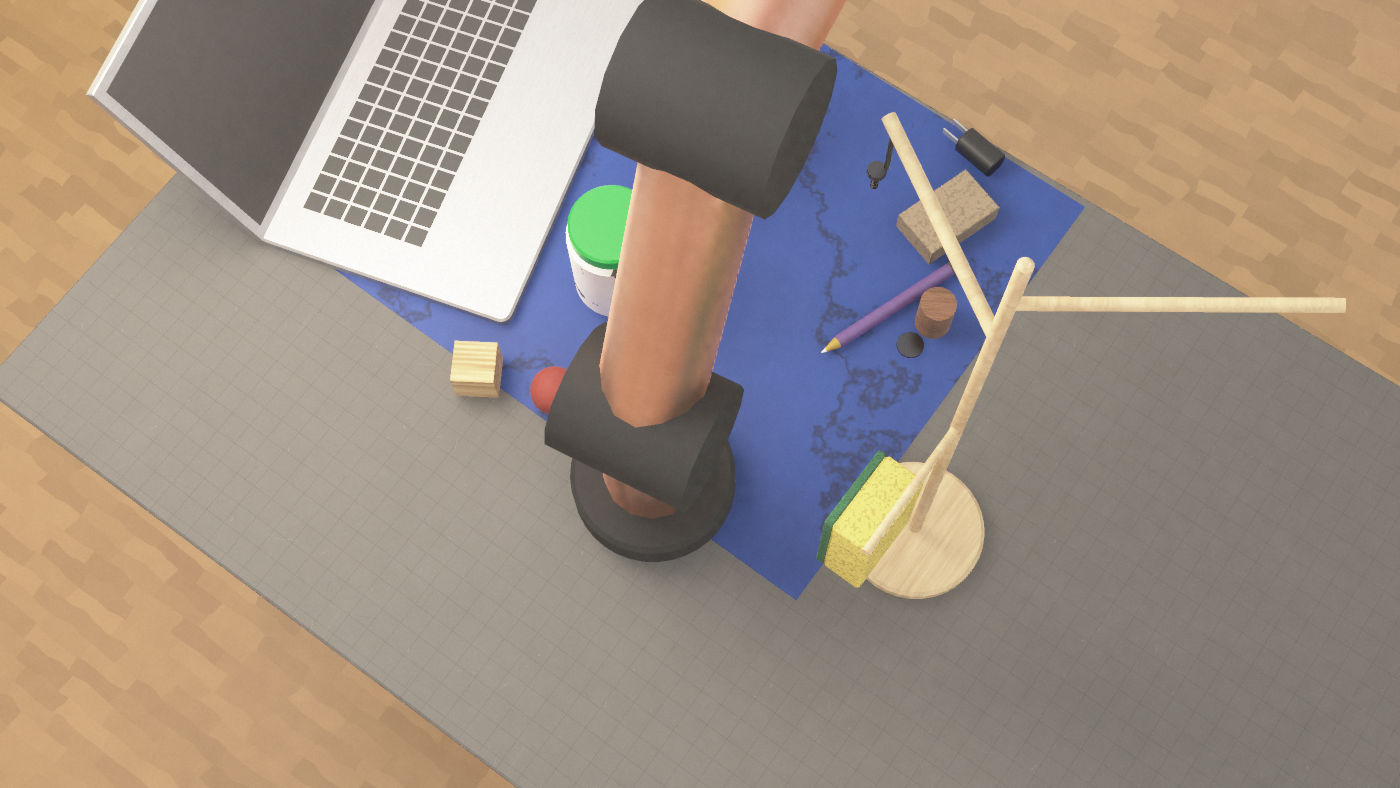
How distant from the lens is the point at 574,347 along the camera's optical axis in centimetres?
135.3

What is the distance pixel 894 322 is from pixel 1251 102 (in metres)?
1.312

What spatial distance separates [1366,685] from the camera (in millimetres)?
1248

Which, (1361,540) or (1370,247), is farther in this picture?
(1370,247)

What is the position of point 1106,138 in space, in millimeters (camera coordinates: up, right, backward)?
(382, 607, -2405)

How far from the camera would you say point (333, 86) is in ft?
4.664

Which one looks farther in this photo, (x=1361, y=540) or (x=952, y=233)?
(x=1361, y=540)

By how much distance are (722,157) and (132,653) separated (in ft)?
5.096

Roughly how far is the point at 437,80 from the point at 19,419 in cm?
116.2

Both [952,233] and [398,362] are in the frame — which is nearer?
[952,233]

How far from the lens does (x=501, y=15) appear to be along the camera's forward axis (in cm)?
145.0

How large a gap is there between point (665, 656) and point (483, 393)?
265 mm

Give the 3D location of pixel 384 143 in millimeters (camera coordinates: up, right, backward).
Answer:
(219, -276, -1407)

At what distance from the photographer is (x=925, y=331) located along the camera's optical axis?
1.342m

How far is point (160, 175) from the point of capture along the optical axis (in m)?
2.406

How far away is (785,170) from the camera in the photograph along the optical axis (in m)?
0.934

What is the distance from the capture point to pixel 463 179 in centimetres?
139.5
